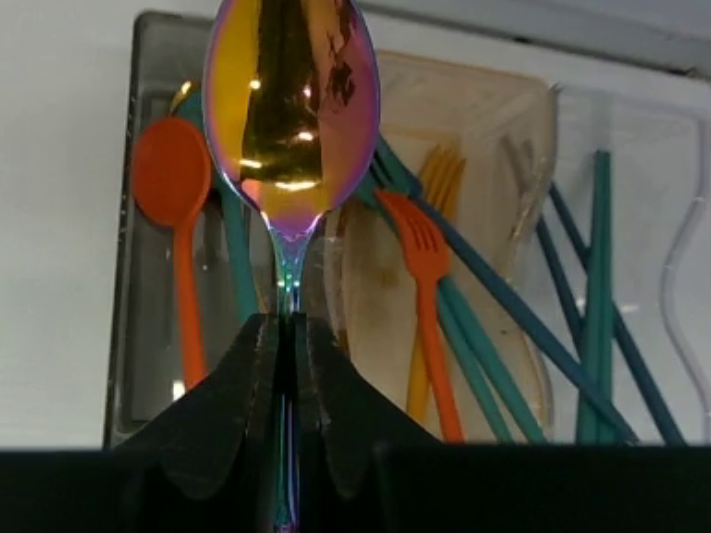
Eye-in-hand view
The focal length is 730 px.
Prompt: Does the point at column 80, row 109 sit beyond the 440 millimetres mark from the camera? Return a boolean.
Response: false

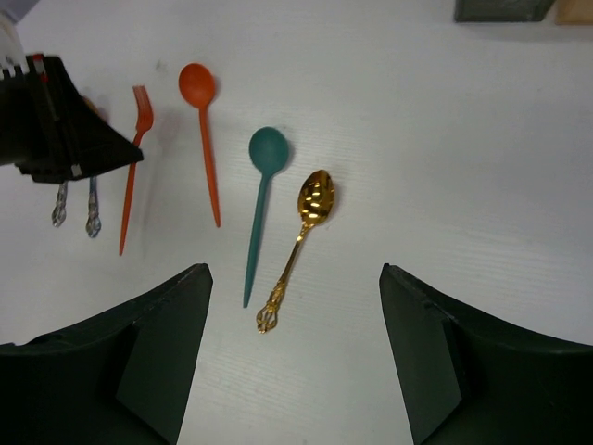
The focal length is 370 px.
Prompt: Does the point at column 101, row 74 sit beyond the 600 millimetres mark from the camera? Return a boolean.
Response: false

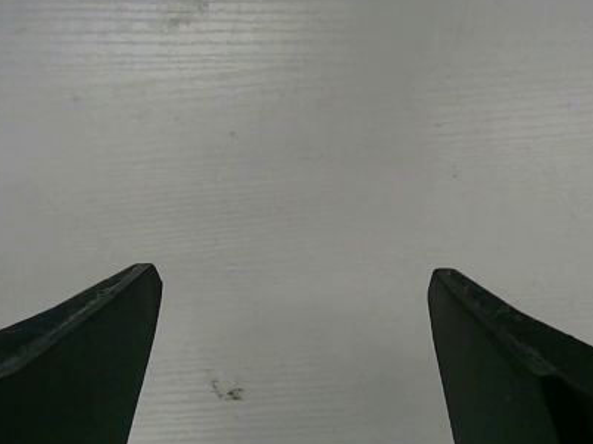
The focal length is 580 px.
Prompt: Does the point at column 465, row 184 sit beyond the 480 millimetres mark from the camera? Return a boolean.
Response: false

